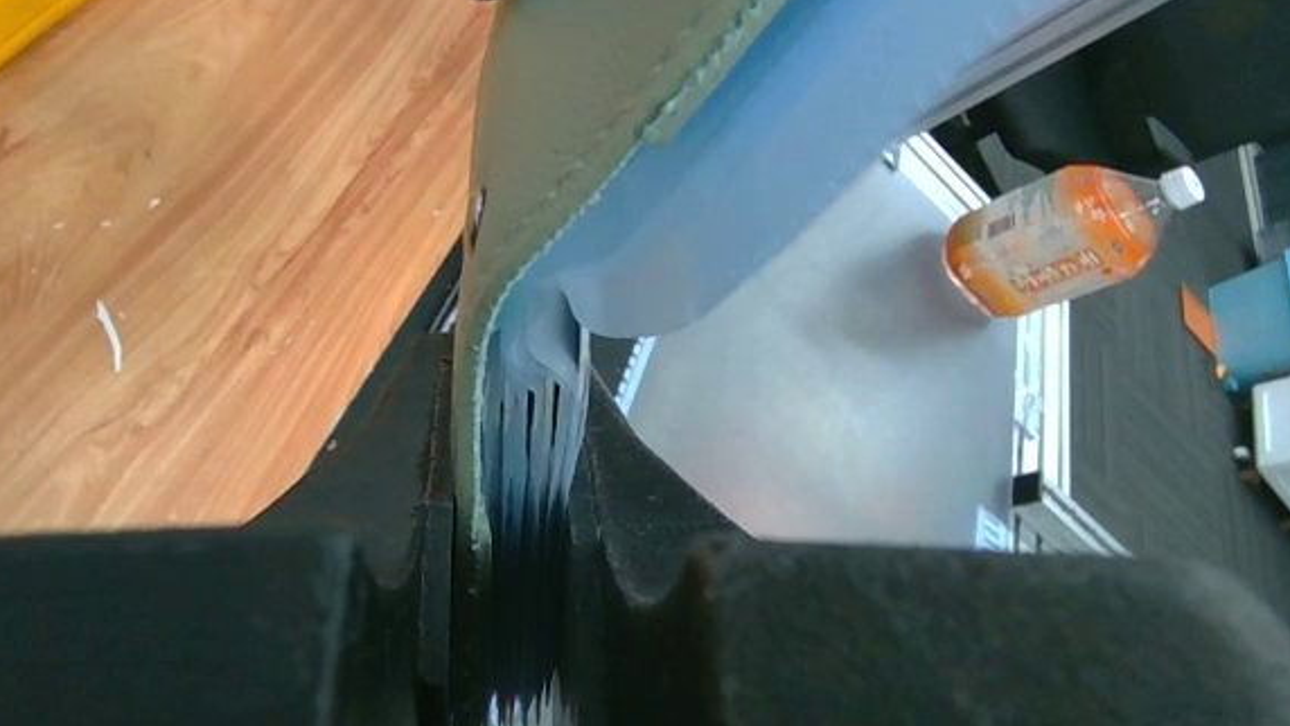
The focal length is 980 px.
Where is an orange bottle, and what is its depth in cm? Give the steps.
Pixel: (1054, 242)
Opposite edges: (1056, 173), (1097, 290)
Span in pixels = sqrt((1097 - 1056)^2 + (290 - 173)^2) = 124 px
Actual span: about 10.8 cm
Depth = focal length * actual span / span in pixels = 980 * 10.8 / 124 = 85.4 cm
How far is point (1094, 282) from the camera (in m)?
0.839
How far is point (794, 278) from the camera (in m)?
0.759
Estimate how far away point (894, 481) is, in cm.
73.2
